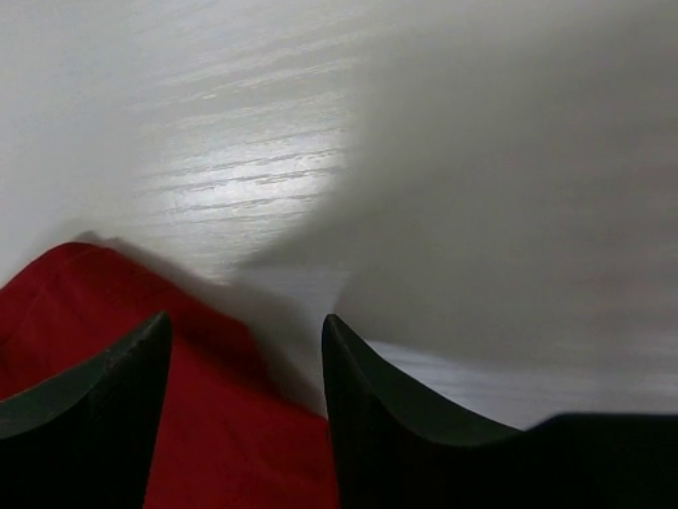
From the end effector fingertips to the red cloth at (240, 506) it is 7.7 centimeters.
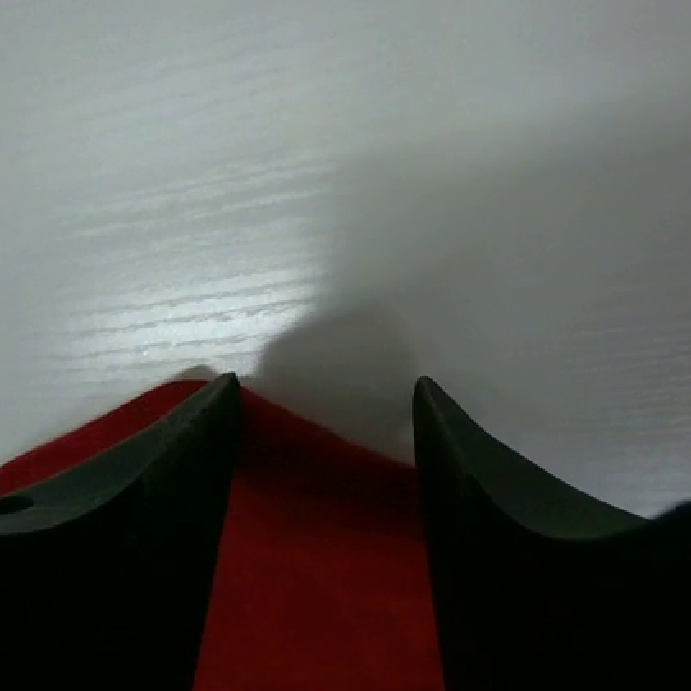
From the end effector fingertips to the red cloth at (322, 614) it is 5.6 centimeters.
